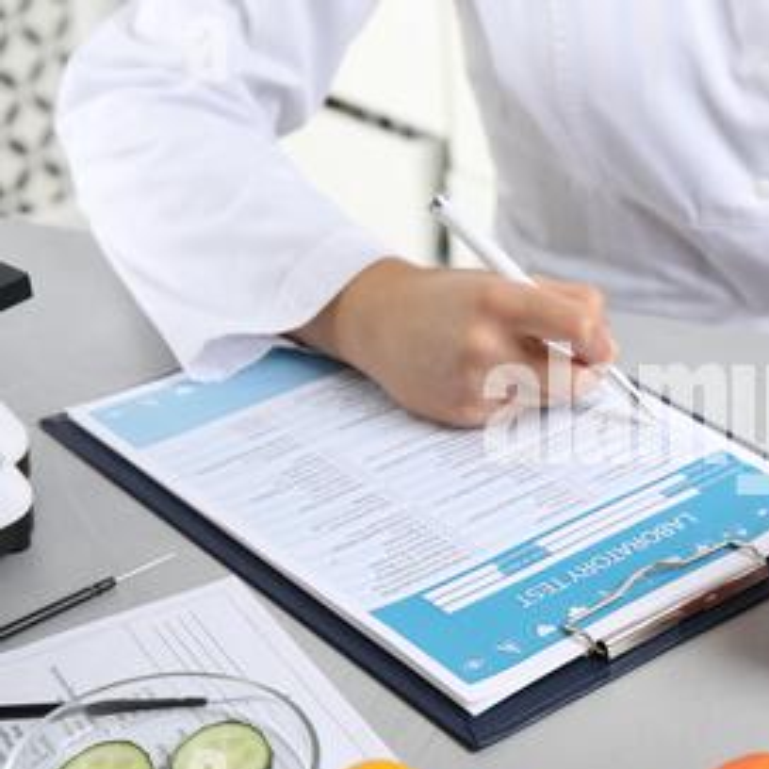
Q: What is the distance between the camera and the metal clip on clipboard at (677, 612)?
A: Roughly 1.053 m.
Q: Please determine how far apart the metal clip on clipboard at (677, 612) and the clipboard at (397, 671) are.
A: ~0.130 m
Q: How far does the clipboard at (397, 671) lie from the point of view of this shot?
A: It's 1.021 m away.
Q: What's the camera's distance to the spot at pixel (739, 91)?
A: The camera is 1.407 m from the spot at pixel (739, 91).
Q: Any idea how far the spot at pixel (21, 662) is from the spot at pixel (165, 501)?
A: Looks like 0.141 m.
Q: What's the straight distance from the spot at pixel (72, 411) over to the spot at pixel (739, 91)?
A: It's about 0.452 m.
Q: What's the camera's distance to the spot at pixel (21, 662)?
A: About 1.021 m.
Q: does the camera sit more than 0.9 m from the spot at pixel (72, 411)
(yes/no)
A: yes
